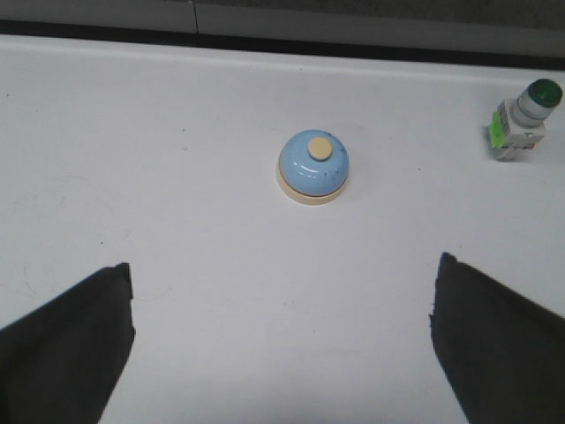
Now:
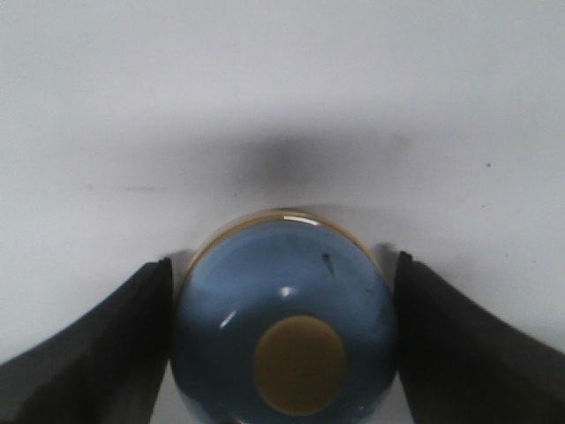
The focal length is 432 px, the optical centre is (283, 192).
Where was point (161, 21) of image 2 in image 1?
[284, 86]
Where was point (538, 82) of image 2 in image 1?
[408, 116]
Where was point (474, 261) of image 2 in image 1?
[384, 165]
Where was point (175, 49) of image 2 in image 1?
[288, 93]
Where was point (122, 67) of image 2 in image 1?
[271, 96]
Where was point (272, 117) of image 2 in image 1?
[317, 115]
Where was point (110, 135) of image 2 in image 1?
[265, 113]
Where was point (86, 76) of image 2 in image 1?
[259, 97]
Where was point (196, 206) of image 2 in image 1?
[290, 136]
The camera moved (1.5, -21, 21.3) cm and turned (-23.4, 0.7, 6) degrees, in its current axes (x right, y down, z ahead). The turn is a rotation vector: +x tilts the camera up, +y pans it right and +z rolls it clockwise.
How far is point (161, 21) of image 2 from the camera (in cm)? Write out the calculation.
Match in image 1: (284, 86)
Lens distortion: small
With the camera's turn undone = (284, 86) rotated by (23.4, -0.7, -6) degrees = (254, -134)
Parallax in y = -134 - 21 = -155 px
Pixels from centre = -134 - 192 = -326 px
Depth = (focal length · move down - pixels from centre · move ahead) / parallax = (432 · (-21) - (-326) · 21.3) / (-155) = (-9072 - (-6943.8)) / (-155) = -2128.2 / (-155) = 13.7 cm
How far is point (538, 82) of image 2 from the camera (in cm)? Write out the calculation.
Match in image 1: (408, 116)
Lens distortion: small
With the camera's turn undone = (408, 116) rotated by (23.4, -0.7, -6) degrees = (404, -108)
Parallax in y = -108 - 82 = -190 px
Pixels from centre = -108 - 192 = -300 px
Depth = (focal length · move down - pixels from centre · move ahead) / parallax = (432 · (-21) - (-300) · 21.3) / (-190) = (-9072 - (-6390)) / (-190) = -2682 / (-190) = 14.1 cm
